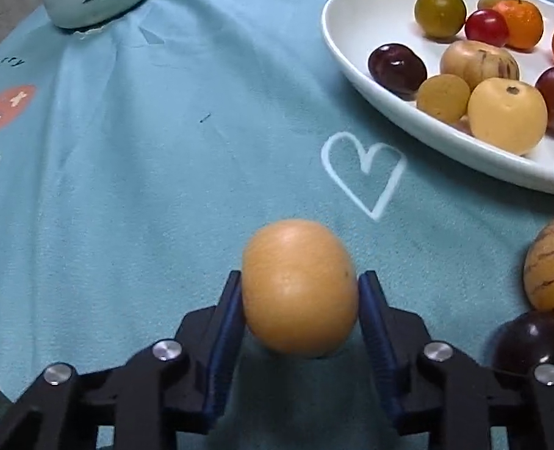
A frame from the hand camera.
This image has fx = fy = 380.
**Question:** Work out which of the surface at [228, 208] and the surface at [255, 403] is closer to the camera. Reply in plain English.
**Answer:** The surface at [255, 403], by the look of it.

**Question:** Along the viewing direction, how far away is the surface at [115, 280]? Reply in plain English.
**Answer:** Somewhere near 14.7 centimeters.

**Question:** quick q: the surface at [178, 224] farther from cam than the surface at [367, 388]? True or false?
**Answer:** true

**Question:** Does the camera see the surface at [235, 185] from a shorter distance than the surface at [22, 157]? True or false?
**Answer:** true

